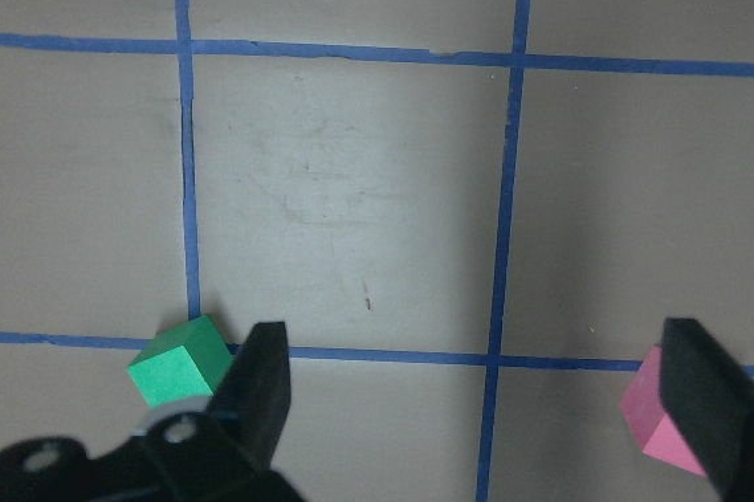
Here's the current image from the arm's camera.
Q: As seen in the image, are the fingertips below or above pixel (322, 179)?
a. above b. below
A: b.
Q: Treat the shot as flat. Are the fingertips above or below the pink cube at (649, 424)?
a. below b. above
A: b.
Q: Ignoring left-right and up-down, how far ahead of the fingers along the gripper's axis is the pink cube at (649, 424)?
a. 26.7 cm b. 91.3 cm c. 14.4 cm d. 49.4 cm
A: a.
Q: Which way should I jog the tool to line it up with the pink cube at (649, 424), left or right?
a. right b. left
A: a.
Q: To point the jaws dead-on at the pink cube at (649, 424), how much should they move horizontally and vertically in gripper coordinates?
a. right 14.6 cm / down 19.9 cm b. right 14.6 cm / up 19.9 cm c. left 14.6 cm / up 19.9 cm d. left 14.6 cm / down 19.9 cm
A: a.
